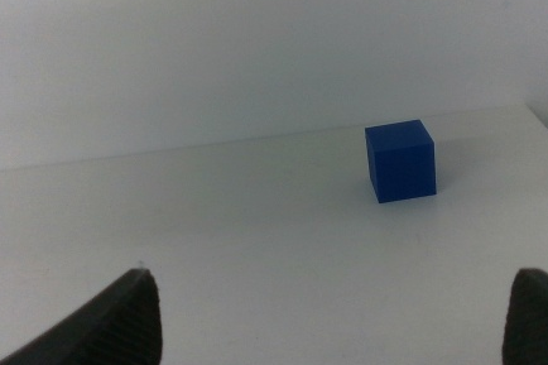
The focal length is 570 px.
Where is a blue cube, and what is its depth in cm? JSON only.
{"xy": [399, 142], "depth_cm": 47.1}
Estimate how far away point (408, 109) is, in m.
0.648
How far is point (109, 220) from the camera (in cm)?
53.0
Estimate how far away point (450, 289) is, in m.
0.392
